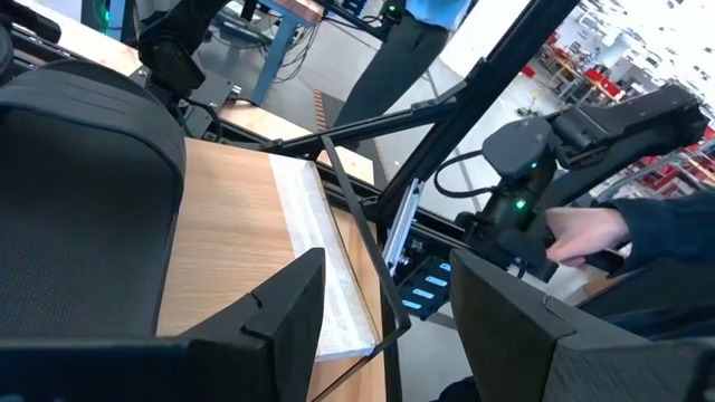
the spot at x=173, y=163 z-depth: 8.4 in.
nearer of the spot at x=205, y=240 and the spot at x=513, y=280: The spot at x=513, y=280.
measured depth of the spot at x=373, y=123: 19.4 in.
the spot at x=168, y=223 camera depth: 8.6 in.
